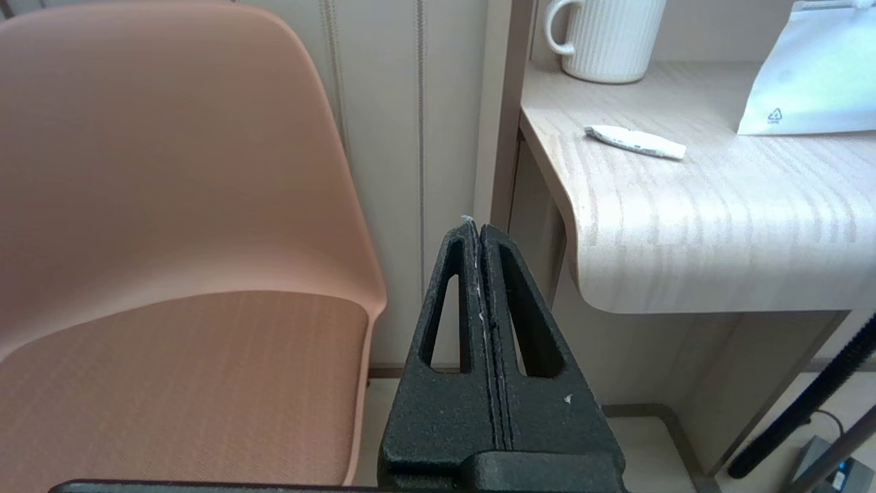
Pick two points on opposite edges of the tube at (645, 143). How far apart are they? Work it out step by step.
True size ≈ 7.4 cm
Edge pixels: (584, 128), (684, 153)
Size in pixels = sqrt((684 - 584)^2 + (153 - 128)^2) = 103 px
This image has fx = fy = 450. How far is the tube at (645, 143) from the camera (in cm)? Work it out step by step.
Distance = focal length * true size / size in pixels = 450 * 7.4 / 103 = 32.3 cm
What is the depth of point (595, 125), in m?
0.342
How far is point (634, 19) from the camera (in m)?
0.421
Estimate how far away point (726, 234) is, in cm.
27.9
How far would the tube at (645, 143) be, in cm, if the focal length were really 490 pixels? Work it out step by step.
Distance = focal length * true size / size in pixels = 490 * 7.4 / 103 = 35.2 cm
